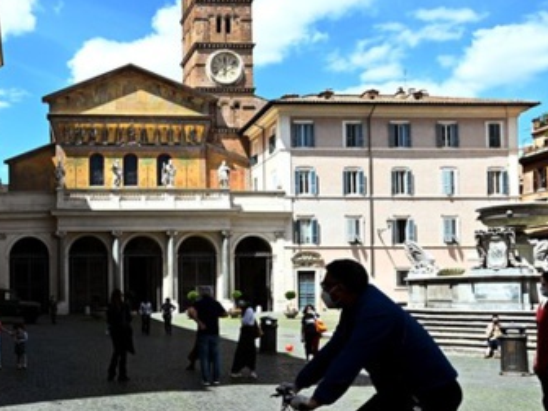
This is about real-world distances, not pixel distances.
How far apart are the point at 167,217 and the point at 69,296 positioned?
7.70 m

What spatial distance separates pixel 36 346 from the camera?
18330 millimetres

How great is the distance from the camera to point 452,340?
62.2 feet

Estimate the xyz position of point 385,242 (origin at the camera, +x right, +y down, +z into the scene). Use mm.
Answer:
(6874, 2451, 45005)

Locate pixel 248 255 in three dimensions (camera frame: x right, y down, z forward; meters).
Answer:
(-1.70, 3.21, 43.68)

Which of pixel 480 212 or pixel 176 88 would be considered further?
pixel 176 88

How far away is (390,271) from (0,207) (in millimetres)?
24614

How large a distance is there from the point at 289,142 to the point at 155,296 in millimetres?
12930

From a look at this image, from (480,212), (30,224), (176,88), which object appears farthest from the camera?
(176,88)

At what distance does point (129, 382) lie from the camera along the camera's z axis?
11.4 metres

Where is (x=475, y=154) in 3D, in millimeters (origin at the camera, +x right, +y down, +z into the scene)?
(12736, -3126, 47449)

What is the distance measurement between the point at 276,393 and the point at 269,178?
4332 centimetres

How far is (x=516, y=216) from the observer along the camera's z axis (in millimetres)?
21342

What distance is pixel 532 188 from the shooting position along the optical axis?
210 ft

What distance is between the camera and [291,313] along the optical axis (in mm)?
36627

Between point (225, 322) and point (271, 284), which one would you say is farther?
point (271, 284)

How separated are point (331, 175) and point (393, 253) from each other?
6.28m

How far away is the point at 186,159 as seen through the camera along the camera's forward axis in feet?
156

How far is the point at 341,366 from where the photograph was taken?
339 centimetres

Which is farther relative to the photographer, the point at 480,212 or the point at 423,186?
the point at 423,186

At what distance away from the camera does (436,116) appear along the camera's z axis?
47.1m

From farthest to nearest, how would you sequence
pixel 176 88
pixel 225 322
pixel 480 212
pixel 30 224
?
pixel 176 88 > pixel 30 224 > pixel 225 322 > pixel 480 212

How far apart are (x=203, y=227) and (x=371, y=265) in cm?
1080
